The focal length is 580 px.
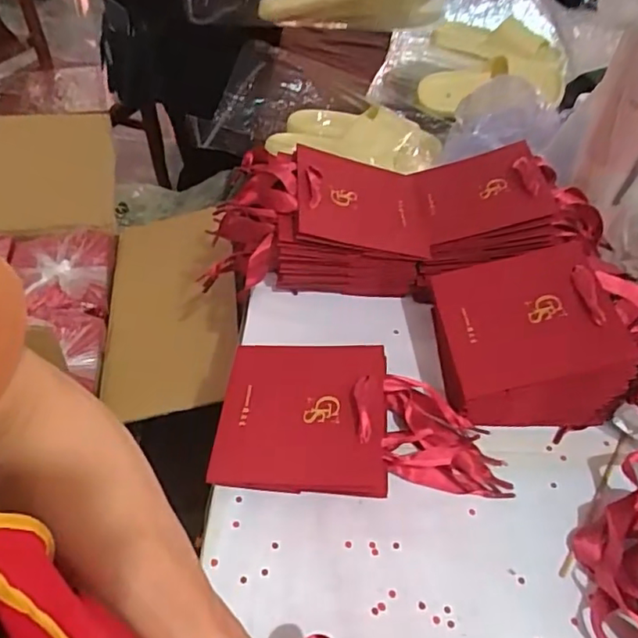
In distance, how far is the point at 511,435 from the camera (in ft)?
1.750

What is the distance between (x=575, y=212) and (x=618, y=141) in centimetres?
8.0

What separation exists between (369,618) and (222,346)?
43.0 cm

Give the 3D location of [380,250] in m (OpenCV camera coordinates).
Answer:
(0.062, -0.069, 0.584)

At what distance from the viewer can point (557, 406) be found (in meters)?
0.524

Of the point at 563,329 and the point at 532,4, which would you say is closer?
the point at 563,329

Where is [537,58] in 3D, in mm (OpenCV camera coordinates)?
(421, -503, 1124)

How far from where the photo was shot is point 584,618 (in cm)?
43.4

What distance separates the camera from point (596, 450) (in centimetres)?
53.2

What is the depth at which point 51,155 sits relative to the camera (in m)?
0.934

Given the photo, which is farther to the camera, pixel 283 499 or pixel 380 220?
pixel 380 220

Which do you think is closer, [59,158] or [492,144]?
[492,144]

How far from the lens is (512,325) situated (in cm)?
52.7

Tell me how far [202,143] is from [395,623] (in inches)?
30.19

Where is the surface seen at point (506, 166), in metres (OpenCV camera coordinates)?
(0.208, -0.170, 0.649)

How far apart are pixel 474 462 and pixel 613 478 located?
124 millimetres

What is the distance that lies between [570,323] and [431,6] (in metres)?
0.596

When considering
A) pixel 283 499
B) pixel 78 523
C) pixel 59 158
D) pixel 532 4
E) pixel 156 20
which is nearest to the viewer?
pixel 78 523

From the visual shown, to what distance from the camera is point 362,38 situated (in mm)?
1248

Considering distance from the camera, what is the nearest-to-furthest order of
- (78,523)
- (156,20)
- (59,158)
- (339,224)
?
(78,523) → (339,224) → (59,158) → (156,20)

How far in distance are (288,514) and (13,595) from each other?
1.043 ft

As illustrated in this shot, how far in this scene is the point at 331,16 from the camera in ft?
2.898

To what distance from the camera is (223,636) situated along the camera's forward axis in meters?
0.289
